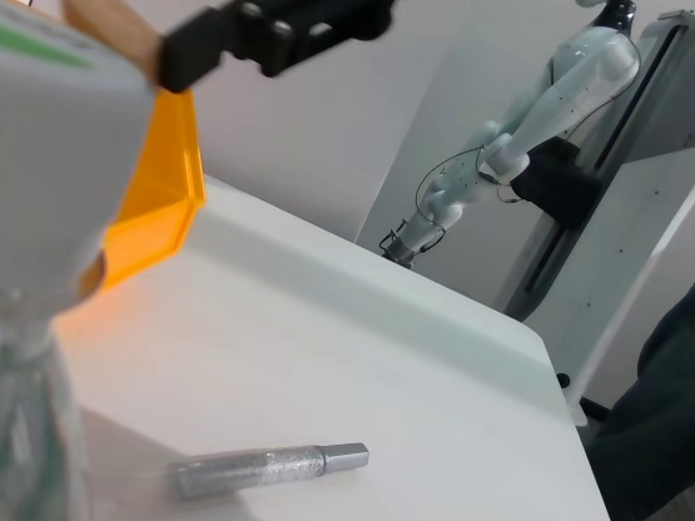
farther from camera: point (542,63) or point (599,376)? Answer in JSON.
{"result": "point (599,376)"}
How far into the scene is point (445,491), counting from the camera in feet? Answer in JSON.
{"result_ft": 1.3}
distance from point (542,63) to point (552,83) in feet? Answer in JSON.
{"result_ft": 1.7}
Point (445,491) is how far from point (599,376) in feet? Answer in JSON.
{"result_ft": 8.5}
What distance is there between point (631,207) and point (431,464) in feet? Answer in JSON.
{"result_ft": 5.4}
